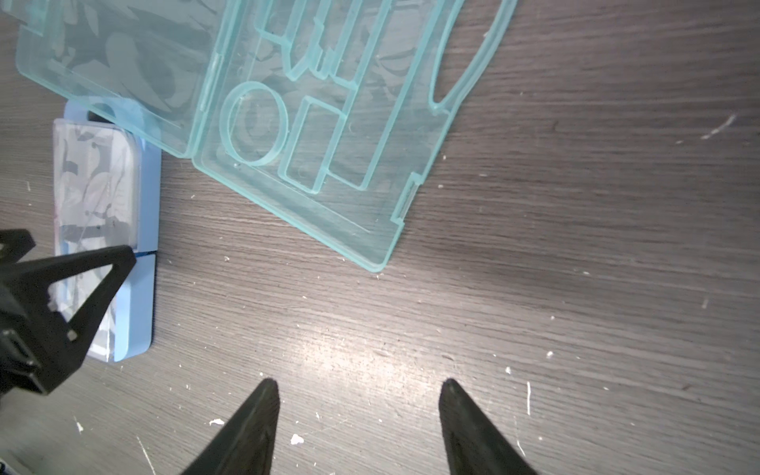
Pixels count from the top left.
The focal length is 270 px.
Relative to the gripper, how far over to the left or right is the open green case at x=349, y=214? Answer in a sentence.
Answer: The arm's lateral step to align the jaws with the open green case at x=349, y=214 is 1.3 cm left.
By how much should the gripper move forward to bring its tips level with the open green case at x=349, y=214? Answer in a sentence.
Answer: The along-axis distance from the fingertips to the open green case at x=349, y=214 works out to 9.2 cm.
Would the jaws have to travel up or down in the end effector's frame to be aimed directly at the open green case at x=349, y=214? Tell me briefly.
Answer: Go up.
